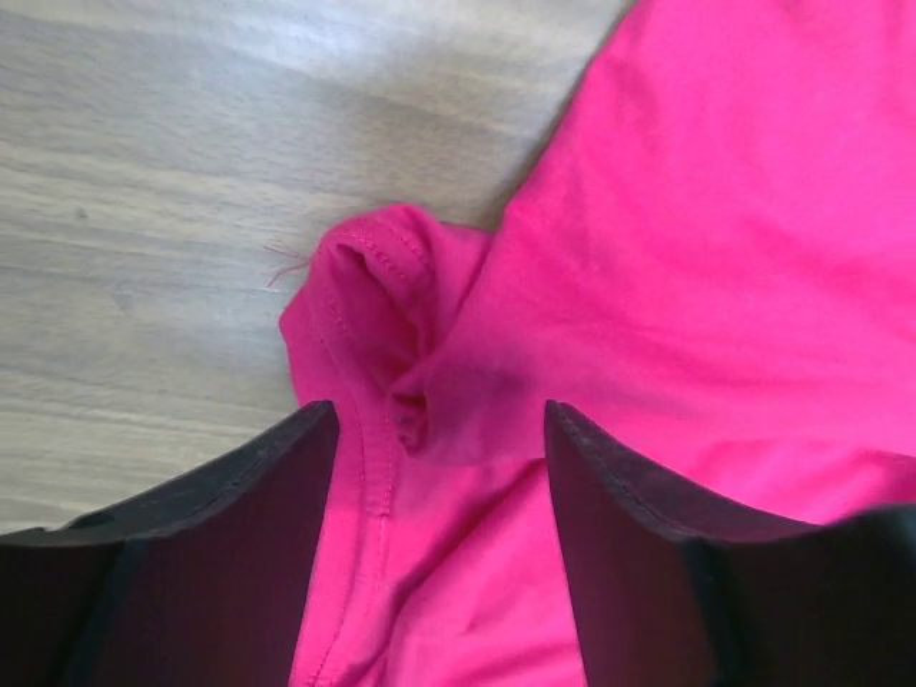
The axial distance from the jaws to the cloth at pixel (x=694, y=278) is 1.8 inches.
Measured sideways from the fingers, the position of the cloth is 3.1 inches to the right.
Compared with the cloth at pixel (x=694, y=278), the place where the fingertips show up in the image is lower.
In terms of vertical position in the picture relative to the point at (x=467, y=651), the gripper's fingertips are further up.
